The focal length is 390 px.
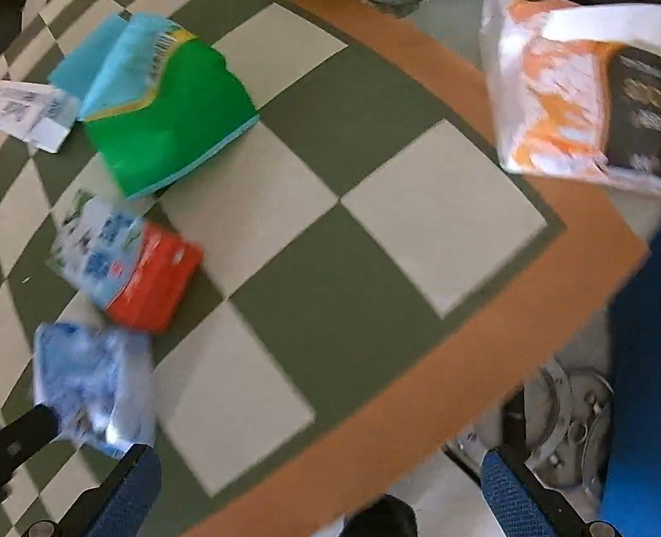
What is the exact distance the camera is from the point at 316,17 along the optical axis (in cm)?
22.3

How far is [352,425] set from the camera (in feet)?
0.534

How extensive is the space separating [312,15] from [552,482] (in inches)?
20.60

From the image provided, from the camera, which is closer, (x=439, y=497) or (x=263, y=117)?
(x=263, y=117)

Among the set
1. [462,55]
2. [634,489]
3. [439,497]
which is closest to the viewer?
[462,55]

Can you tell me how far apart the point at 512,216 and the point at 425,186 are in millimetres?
44

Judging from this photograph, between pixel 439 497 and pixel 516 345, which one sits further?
pixel 439 497

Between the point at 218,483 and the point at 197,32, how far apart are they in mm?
301

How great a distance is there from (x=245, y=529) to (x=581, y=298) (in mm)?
202

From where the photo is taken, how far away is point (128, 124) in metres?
0.175

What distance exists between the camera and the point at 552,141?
157mm

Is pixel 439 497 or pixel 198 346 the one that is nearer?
pixel 198 346

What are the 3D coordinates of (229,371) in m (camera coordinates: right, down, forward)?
(-0.049, 0.049, 0.177)

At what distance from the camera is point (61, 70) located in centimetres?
22.1

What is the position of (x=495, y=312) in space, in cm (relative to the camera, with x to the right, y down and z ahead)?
(7.5, 1.8, 16.4)

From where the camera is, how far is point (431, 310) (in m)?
0.169

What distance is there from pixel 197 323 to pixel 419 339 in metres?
0.109

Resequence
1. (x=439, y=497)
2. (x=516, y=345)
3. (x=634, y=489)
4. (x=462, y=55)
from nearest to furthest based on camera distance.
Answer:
1. (x=516, y=345)
2. (x=462, y=55)
3. (x=634, y=489)
4. (x=439, y=497)

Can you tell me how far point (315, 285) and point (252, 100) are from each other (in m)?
0.120

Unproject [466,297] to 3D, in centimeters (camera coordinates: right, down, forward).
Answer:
(6.1, 1.1, 16.8)

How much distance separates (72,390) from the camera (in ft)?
0.549

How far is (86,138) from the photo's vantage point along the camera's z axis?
0.778 feet

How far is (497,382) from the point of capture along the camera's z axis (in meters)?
0.157
